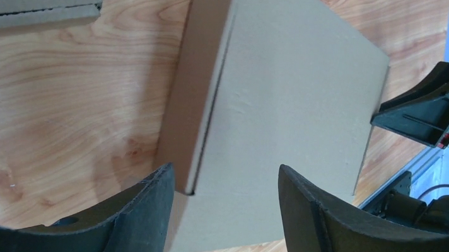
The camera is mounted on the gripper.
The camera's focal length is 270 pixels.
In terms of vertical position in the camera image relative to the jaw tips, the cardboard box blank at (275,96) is further up.
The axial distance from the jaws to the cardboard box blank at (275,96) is 9 cm.
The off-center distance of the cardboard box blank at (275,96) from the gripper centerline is 4 cm to the right.
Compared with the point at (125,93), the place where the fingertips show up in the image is lower.
